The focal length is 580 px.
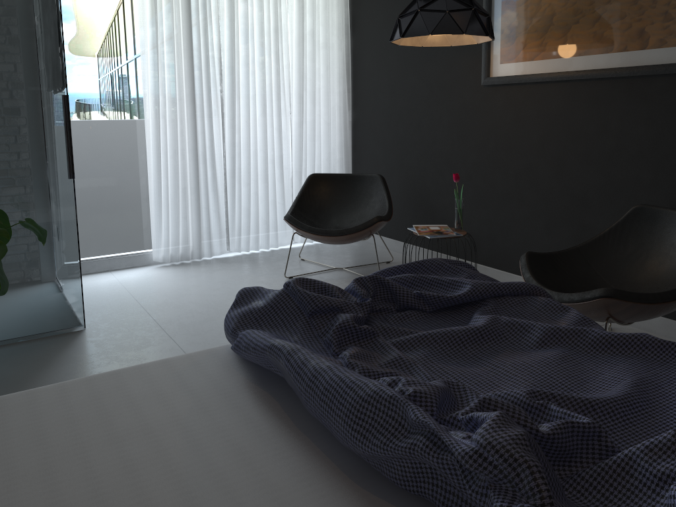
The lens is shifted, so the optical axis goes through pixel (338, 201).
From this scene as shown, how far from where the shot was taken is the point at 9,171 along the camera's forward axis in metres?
2.92

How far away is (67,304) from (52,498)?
2.23 meters

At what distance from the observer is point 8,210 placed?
2941 millimetres

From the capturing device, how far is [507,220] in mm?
3846

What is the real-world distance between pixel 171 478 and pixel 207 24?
385 cm

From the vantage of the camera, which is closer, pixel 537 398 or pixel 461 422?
pixel 461 422

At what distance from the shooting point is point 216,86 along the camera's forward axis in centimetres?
461

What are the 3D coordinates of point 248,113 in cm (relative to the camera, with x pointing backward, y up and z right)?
(-473, 72, -73)

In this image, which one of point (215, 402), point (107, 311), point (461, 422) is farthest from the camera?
point (107, 311)

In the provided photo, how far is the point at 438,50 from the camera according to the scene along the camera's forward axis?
4.27m

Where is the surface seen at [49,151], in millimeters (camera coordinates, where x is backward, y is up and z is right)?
(-3006, 258, -1486)

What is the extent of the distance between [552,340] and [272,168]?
363 cm

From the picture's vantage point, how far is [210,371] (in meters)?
1.66

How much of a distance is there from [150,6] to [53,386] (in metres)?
3.37

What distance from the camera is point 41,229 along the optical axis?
264 centimetres

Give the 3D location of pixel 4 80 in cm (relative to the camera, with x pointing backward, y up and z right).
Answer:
(-286, 60, -164)

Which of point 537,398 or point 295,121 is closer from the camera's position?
point 537,398

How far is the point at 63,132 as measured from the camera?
119 inches

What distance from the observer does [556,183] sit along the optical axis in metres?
3.50

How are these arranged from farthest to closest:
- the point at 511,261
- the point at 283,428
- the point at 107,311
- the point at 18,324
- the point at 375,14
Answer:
1. the point at 375,14
2. the point at 511,261
3. the point at 107,311
4. the point at 18,324
5. the point at 283,428

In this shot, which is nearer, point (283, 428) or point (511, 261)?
point (283, 428)

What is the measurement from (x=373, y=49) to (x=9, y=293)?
3292 mm

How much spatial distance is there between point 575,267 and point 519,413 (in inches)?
80.2
